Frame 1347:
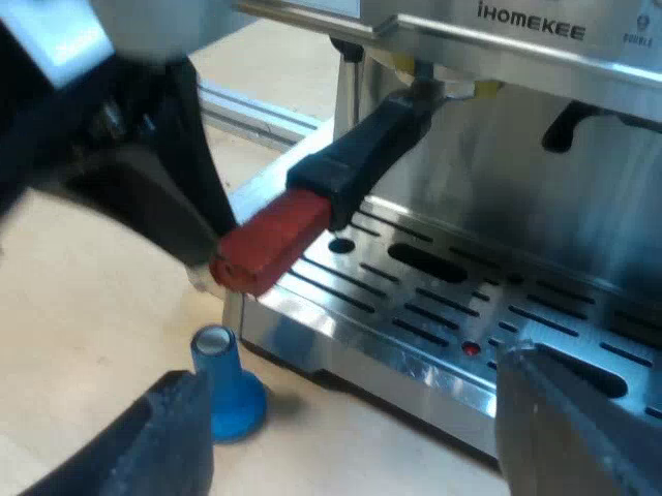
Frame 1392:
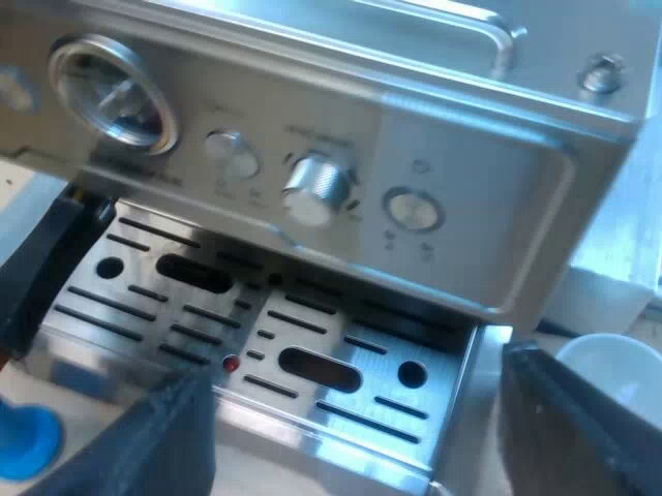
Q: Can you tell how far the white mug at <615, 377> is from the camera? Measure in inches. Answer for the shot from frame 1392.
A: 15.0 inches
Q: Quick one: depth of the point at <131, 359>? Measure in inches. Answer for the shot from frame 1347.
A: 16.8 inches
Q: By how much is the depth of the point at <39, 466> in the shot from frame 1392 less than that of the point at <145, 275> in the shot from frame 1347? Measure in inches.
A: 2.8 inches
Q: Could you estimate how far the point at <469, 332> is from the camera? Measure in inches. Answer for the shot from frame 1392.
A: 16.5 inches
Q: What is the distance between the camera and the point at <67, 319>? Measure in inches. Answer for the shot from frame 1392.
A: 16.8 inches
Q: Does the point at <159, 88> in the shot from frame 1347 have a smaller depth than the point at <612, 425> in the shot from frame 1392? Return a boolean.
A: false
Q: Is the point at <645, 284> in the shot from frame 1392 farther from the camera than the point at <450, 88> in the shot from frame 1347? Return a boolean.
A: true
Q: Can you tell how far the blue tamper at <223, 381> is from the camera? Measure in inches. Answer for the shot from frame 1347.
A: 14.1 inches
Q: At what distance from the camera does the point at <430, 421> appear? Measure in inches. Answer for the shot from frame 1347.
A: 14.3 inches
